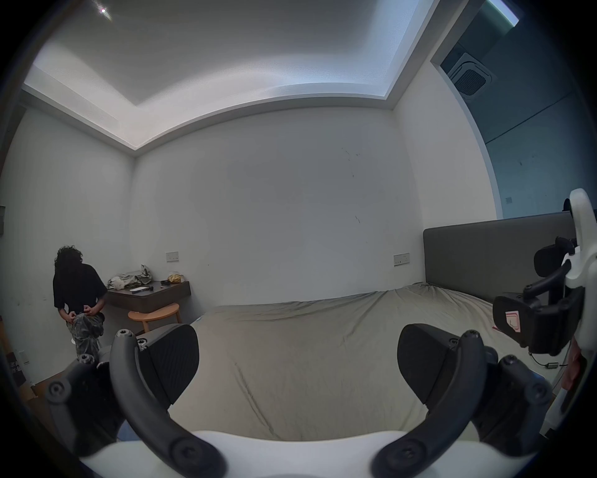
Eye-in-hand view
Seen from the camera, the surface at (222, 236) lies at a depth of 148 cm.
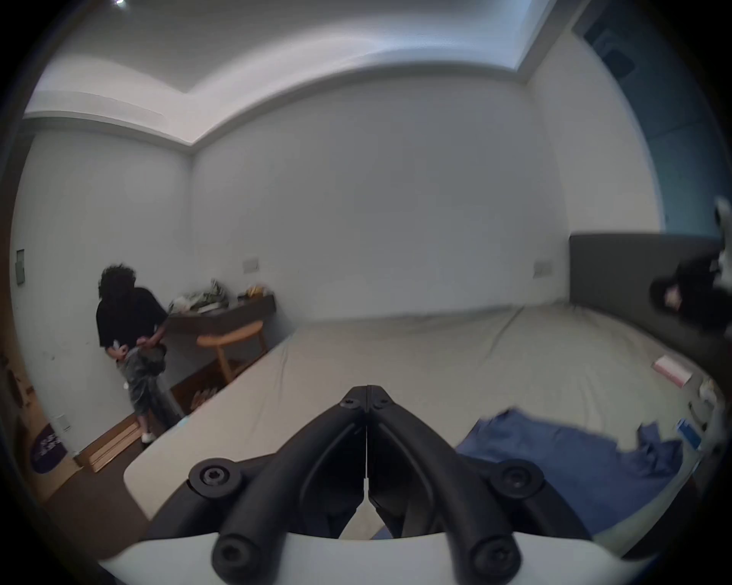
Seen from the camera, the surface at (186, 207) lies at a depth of 156 cm.
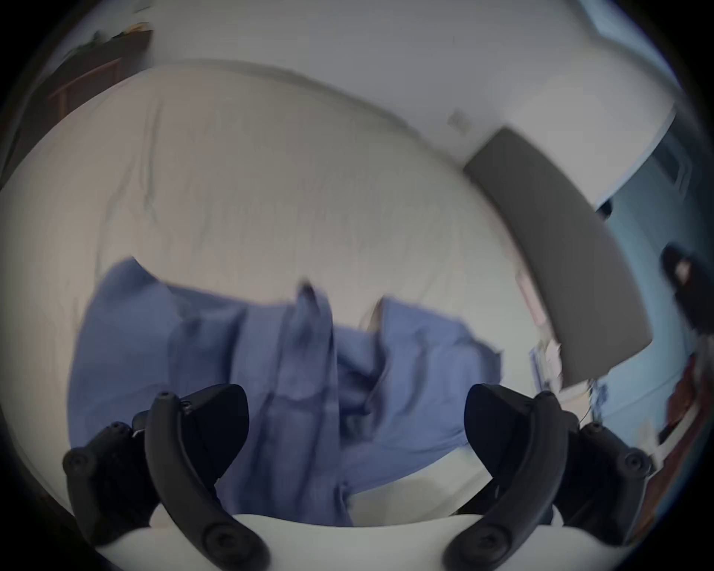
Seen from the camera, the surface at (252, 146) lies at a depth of 24 cm.
